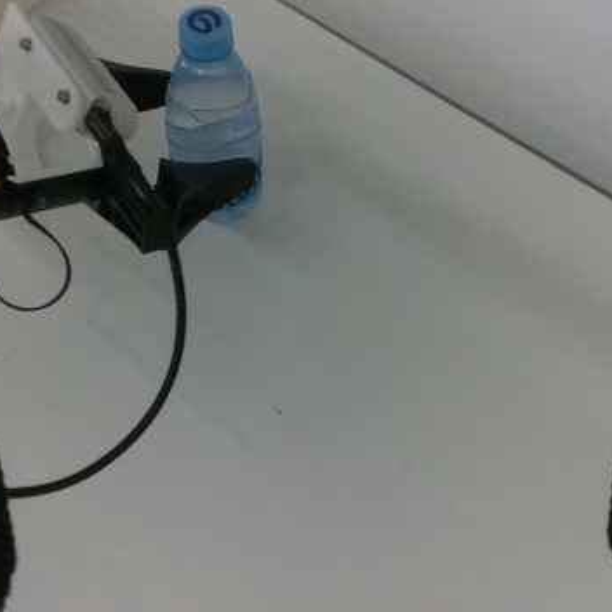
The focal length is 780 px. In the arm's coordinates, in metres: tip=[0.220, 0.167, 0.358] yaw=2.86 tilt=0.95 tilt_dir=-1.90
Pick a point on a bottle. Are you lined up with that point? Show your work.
Bottle: pixel (214, 126)
Going straight down, the gripper lands: below the image
Gap right in the image ≈ -0.034 m
Gap up in the image ≈ 0.323 m
Image right, in the arm's axes = (cos(yaw), sin(yaw)) = (cos(2.86), sin(2.86)) = (-0.961, 0.278)
Image up, in the arm's axes = (-sin(yaw), cos(yaw)) = (-0.278, -0.961)
Move = gap right × image right + gap up × image up = -0.034 × (-0.961, 0.278) + 0.323 × (-0.278, -0.961) = (-0.057, -0.320) m
New position = tip + move = (0.220, 0.167) + (-0.057, -0.320) = (0.163, -0.153) m
Distance to move = √((-0.057)² + (-0.320)²) = 0.325 m
Lined up (within 0.02 m)? 0.325 ≥ 0.02, so no
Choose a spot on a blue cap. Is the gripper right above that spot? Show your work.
Blue cap: pixel (206, 37)
Going straight down, the gripper lands: below the image
Gap right in the image ≈ -0.039 m
Gap up in the image ≈ 0.328 m
Image right, in the arm's axes = (cos(yaw), sin(yaw)) = (cos(2.86), sin(2.86)) = (-0.961, 0.278)
Image up, in the arm's axes = (-sin(yaw), cos(yaw)) = (-0.278, -0.961)
Move = gap right × image right + gap up × image up = -0.039 × (-0.961, 0.278) + 0.328 × (-0.278, -0.961) = (-0.054, -0.326) m
New position = tip + move = (0.220, 0.167) + (-0.054, -0.326) = (0.166, -0.159) m
Distance to move = √((-0.054)² + (-0.326)²) = 0.330 m
Lined up (within 0.02 m)? 0.330 ≥ 0.02, so no
